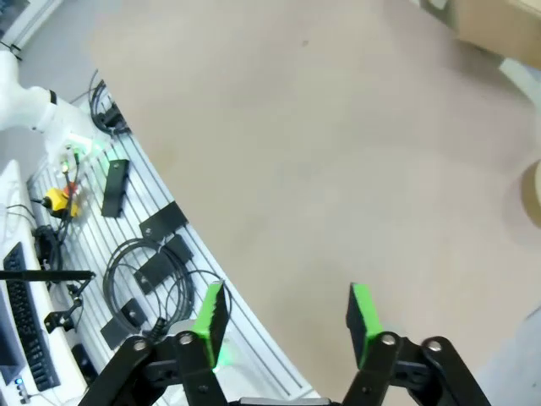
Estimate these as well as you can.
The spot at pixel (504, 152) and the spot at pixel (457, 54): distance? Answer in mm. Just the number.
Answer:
195
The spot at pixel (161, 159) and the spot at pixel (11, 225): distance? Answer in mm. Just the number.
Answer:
703
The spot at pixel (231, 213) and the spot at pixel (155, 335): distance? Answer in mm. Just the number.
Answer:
341
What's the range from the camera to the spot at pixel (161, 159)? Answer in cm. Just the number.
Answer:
52.4
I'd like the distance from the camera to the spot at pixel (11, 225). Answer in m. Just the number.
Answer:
0.742
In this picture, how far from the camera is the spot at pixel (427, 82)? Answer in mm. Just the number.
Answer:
430
